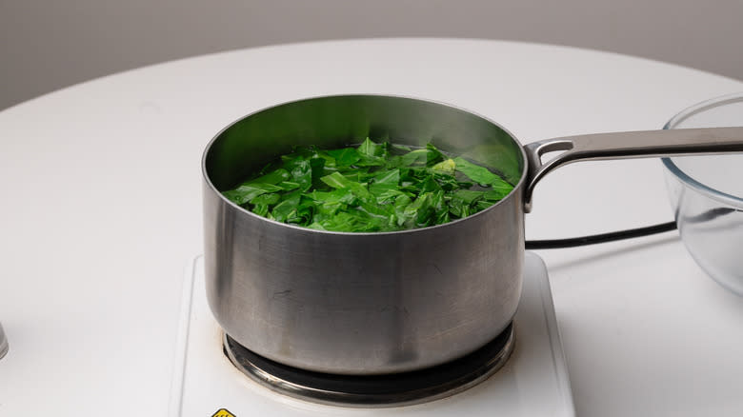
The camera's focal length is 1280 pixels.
### 9.3 centimeters: is the pot body wider than that? Reply YES or NO.
YES.

### Give an estimate of the overall length of the pot rim located at (367,233). Use centimetres. Reply in plain English.
18.9 centimeters or so.

### camera to the pot rim located at (367,233) distance pls
Use centimetres. Reply in plain English.
Estimated at 68.8 centimeters.

### Give an estimate of the distance between the pot body located at (360,269) and the pot rim located at (367,233). Use centimetres. Reply in plain English.
Around 2.3 centimeters.

